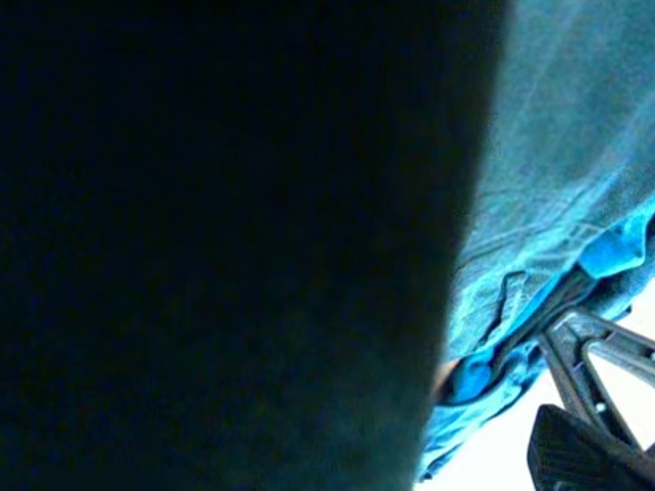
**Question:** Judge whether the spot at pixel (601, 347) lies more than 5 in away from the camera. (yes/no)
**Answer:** yes

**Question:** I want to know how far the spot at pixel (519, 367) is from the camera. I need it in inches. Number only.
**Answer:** 20.6

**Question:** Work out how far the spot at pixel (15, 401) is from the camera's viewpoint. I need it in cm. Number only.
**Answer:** 7.0

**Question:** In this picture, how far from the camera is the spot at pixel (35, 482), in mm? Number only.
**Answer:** 72

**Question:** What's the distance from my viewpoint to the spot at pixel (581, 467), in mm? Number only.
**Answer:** 81

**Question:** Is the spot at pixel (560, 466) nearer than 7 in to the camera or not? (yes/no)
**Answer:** yes

